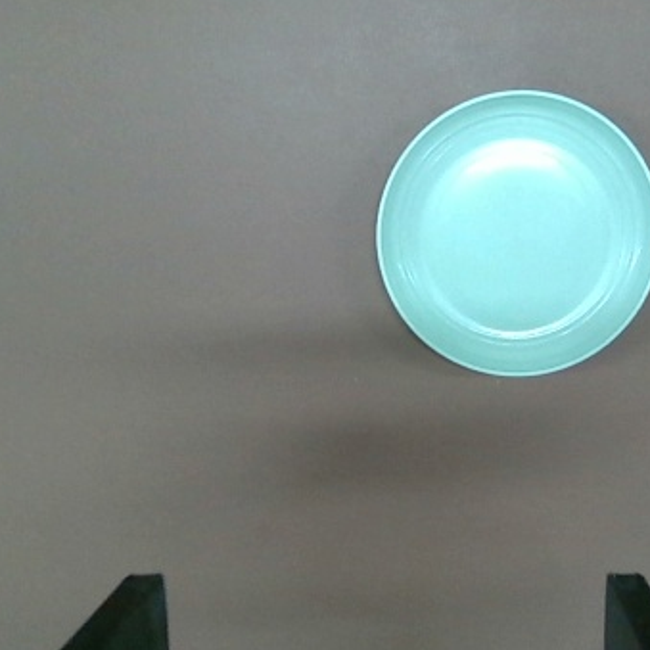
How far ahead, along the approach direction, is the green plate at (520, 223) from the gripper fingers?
Approximately 0.377m
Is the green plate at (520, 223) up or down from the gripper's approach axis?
Up
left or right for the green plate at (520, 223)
Right
